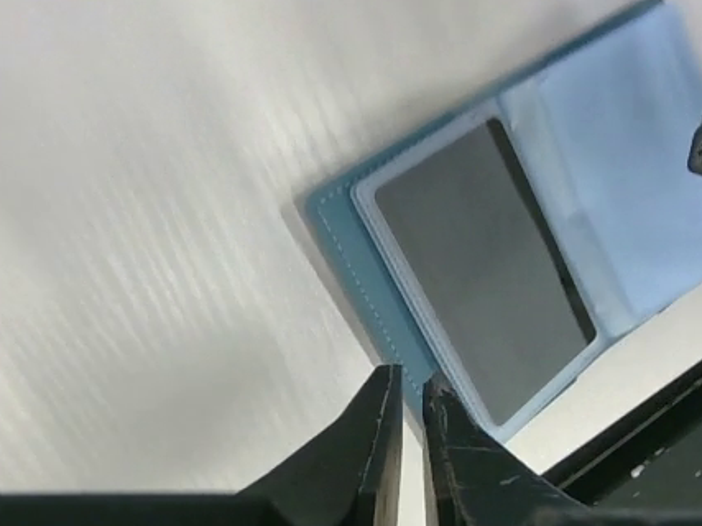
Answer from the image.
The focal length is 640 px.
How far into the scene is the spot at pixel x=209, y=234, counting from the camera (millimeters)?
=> 184 mm
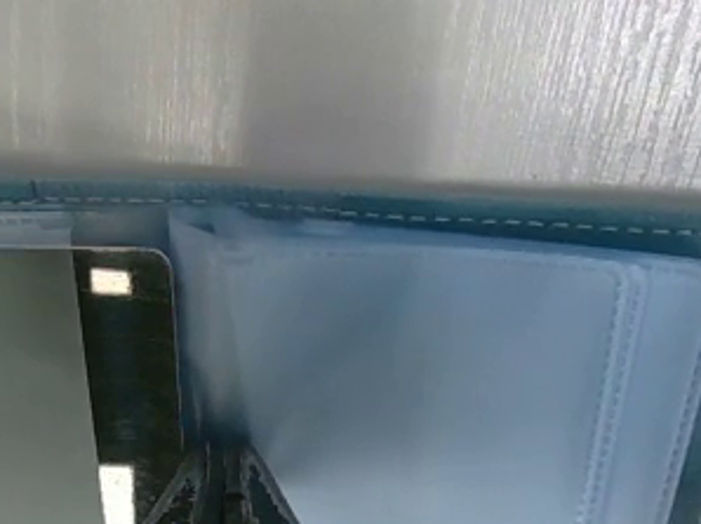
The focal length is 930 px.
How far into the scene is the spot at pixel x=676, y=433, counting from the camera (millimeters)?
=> 137 mm
